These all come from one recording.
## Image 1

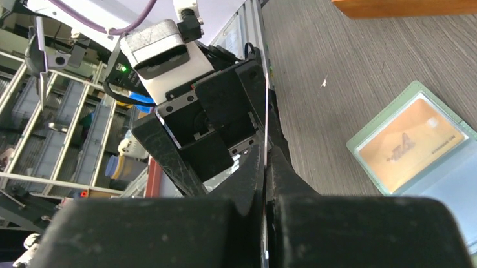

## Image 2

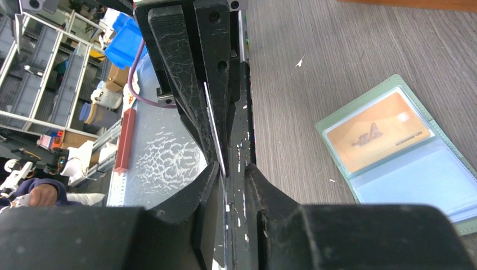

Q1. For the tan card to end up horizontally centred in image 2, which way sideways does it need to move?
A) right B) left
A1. B

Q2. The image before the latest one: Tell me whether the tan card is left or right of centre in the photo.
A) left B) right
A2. B

